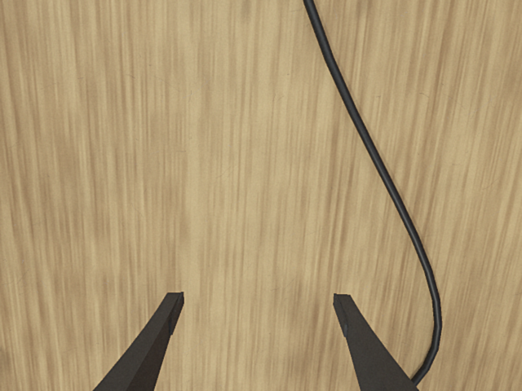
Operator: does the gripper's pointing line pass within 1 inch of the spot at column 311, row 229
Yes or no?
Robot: No
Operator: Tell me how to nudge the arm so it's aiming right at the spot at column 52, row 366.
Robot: Left: 6.3 inches, down: 4.8 inches
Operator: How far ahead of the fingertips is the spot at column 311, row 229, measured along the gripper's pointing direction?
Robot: Approx. 4.7 inches
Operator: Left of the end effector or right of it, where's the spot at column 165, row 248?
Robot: Left
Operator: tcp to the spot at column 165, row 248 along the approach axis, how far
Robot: Approx. 4.5 inches
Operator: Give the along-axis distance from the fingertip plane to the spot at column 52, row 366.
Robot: Approx. 4.2 inches
